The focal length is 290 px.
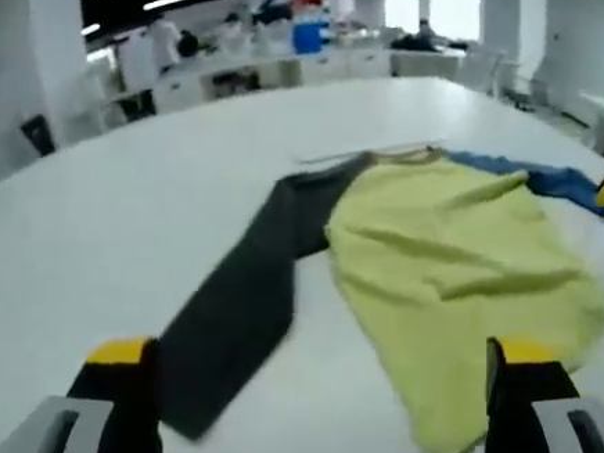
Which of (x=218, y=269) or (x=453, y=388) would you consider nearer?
(x=453, y=388)

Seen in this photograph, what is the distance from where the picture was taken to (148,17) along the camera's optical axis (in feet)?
14.257

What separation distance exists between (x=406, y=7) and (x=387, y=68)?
416.6 centimetres

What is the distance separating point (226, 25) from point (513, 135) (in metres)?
6.244

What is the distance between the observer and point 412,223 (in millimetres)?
308

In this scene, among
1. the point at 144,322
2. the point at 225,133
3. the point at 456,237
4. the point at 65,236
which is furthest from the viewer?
the point at 225,133

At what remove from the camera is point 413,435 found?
14.8 centimetres

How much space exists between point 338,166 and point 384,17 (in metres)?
6.551

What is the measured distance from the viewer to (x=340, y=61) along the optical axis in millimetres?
2069

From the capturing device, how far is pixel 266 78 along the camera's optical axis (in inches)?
162.32

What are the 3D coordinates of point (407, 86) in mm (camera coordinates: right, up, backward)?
(356, 475, -874)

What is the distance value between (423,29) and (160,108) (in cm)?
471.8

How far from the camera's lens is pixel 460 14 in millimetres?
3585

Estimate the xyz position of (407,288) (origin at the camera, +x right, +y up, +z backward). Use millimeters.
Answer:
(92, -55, -242)

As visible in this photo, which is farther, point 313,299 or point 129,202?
point 129,202

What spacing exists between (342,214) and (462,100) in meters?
0.687

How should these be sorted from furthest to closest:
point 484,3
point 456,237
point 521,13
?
point 484,3
point 521,13
point 456,237

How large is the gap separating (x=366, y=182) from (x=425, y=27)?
5800 mm

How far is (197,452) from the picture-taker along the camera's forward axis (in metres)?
0.150

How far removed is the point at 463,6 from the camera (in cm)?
344.2

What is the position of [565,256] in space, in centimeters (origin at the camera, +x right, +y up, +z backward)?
(29.9, -3.8, -23.3)

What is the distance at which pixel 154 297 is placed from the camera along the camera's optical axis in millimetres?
268

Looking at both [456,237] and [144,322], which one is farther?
[456,237]
